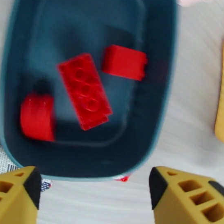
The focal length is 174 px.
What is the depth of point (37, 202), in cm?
8.2
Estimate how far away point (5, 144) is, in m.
0.14
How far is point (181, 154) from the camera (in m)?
0.28
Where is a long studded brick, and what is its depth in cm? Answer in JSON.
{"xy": [85, 91], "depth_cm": 17.1}
